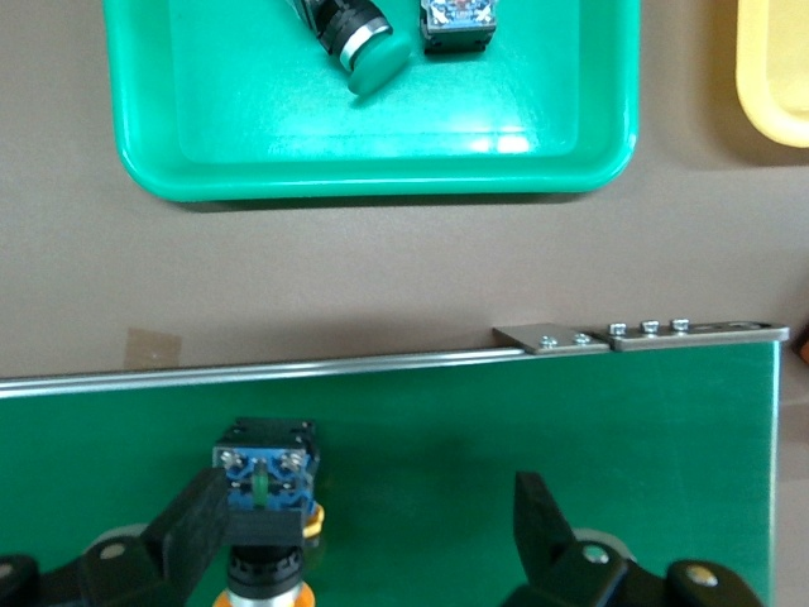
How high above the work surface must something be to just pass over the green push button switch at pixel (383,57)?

Roughly 2.7 cm.

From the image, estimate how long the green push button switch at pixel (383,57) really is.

Roughly 3.5 cm.

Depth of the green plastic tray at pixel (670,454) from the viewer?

Roughly 21.3 cm.

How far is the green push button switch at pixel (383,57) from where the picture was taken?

Roughly 23.2 cm.

